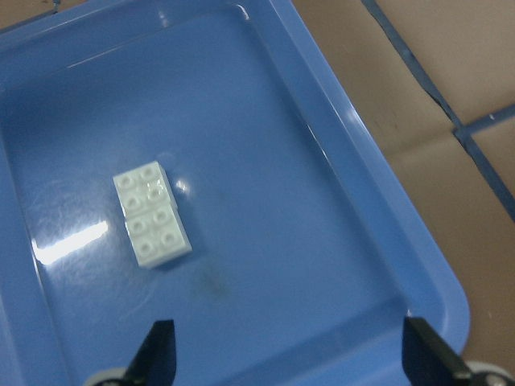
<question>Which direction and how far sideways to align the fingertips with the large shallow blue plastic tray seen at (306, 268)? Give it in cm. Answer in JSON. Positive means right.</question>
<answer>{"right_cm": 2.0}</answer>
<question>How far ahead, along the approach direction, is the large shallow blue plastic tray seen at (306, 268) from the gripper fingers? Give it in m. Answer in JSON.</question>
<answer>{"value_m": 0.089}</answer>
